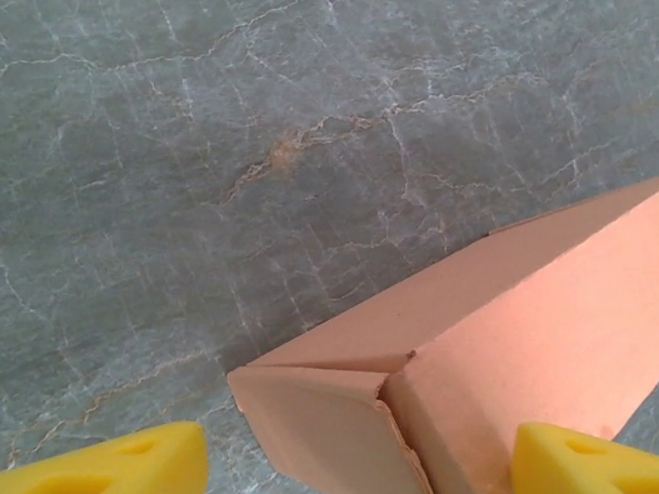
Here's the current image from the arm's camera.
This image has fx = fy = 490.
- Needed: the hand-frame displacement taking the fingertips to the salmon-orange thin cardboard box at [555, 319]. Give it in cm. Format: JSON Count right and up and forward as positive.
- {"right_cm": 4.7, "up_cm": 0.9, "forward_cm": 3.1}
